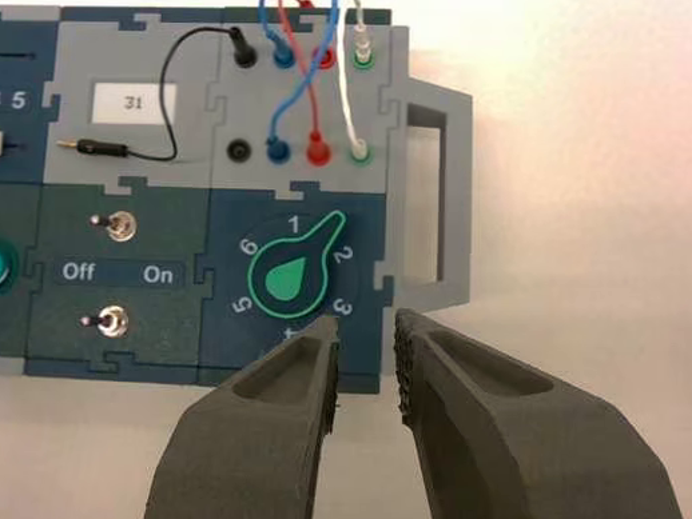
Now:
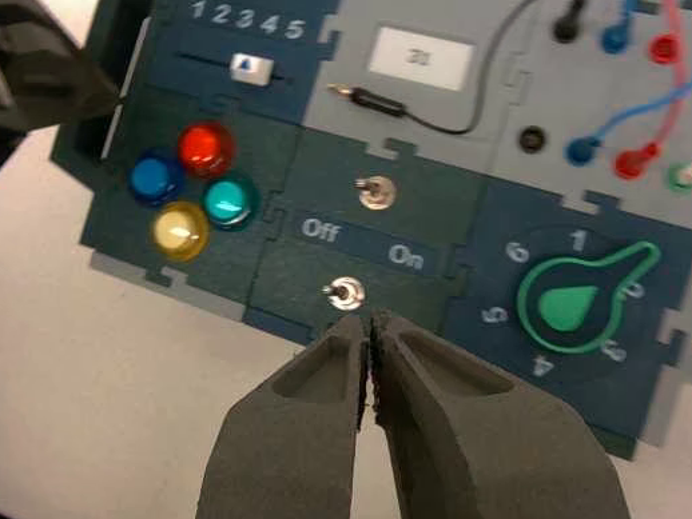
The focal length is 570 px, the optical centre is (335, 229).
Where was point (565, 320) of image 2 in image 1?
[289, 291]
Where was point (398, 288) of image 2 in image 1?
[158, 304]
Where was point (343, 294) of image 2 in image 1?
[109, 322]
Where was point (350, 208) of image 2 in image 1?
[101, 245]
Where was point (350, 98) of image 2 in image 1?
[77, 149]
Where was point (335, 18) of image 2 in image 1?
[53, 83]
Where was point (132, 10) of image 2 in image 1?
out of view
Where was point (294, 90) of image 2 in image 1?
[29, 153]
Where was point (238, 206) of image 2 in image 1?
out of view
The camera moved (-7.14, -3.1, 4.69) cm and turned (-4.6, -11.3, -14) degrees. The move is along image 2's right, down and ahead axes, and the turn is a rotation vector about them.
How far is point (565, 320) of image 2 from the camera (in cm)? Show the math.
In image 1: (289, 291)
Lens distortion: small
Without the rotation = (289, 291) rotated by (4.6, 11.3, 14) degrees = (393, 246)
Disparity in x = 393 − 565 = -172 px
Pixels from centre = 393 − 335 = 58 px
Depth = (focal length × move right − pixels from centre × move ahead) / disparity = (570 × (-7.14) − 58 × 4.69) / (-172) = (-4069.8 − 272.02) / (-172) = -4341.82 / (-172) = 25.2 cm
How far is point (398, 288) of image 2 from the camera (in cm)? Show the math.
In image 1: (158, 304)
Lens distortion: small
Without the rotation = (158, 304) rotated by (4.6, 11.3, 14) degrees = (268, 226)
Disparity in x = 268 − 398 = -130 px
Pixels from centre = 268 − 335 = -67 px
Depth = (focal length × move right − pixels from centre × move ahead) / disparity = (570 × (-7.14) − (-67) × 4.69) / (-130) = (-4069.8 − (-314.23)) / (-130) = -3755.57 / (-130) = 28.9 cm
